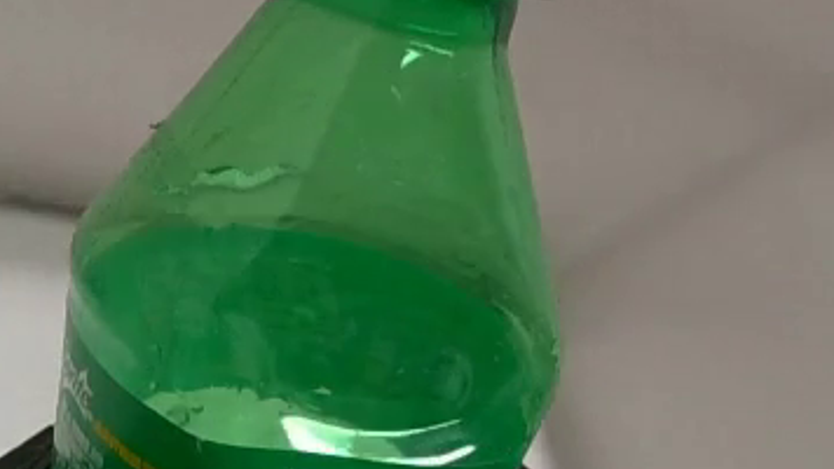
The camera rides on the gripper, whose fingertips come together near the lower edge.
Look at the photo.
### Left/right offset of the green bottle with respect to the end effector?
6 millimeters to the right

